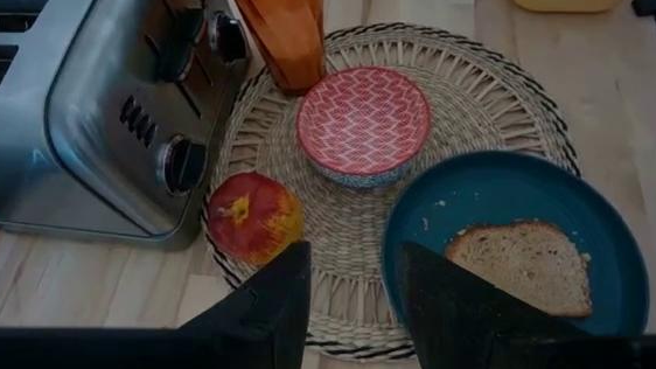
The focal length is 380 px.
Between point 78,75 and point 382,96, the nearer to the camera turns out to be point 78,75.
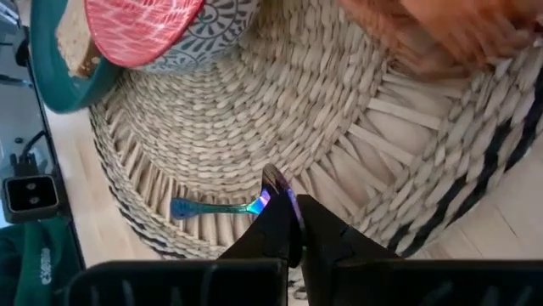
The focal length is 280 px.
Between point 168,201 and point 325,26, the nearer to the camera turns out to be point 325,26.
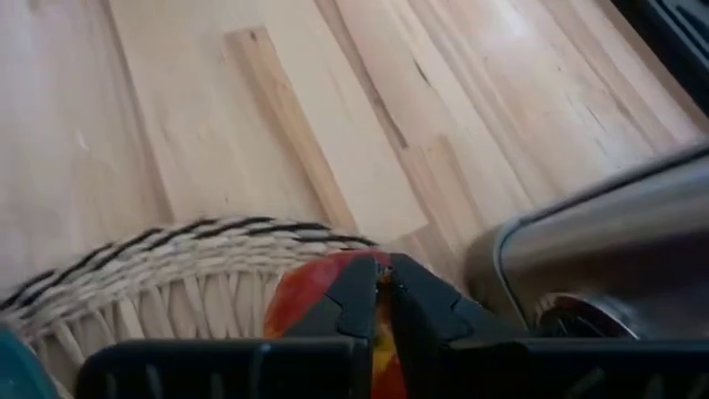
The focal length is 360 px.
Between point 233,293 and point 214,147, the nearer to the camera turns out to be point 233,293.
